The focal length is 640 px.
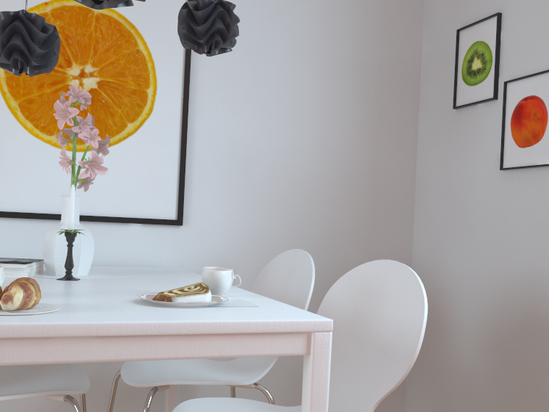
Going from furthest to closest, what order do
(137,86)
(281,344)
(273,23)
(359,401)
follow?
(273,23) → (137,86) → (359,401) → (281,344)

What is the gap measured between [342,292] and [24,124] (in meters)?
1.26

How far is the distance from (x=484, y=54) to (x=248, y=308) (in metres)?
1.61

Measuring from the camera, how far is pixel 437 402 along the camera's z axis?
261 cm

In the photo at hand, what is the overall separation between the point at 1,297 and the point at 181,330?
1.09 feet

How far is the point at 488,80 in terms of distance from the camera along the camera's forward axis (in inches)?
95.7

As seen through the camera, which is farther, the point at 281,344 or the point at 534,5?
the point at 534,5

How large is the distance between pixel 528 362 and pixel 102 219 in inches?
62.0

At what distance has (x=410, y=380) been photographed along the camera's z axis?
2799mm

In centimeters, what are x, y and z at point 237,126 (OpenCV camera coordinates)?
(-14, -31, 255)

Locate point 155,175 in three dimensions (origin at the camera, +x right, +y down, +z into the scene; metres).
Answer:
(-0.45, -0.11, 2.42)

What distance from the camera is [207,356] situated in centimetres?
116

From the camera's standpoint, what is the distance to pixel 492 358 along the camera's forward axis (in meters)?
2.33

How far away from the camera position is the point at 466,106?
255cm

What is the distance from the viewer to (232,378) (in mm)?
2108

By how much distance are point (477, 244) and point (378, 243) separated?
0.47m

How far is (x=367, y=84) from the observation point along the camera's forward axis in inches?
109

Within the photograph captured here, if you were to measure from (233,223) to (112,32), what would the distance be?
840 millimetres

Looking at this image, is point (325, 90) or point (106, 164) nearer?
point (106, 164)

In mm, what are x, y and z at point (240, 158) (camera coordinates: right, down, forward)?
(-133, -189, 2552)

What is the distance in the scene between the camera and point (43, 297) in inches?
54.0

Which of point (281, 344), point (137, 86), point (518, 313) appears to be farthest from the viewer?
point (137, 86)

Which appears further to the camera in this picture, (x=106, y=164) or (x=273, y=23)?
(x=273, y=23)
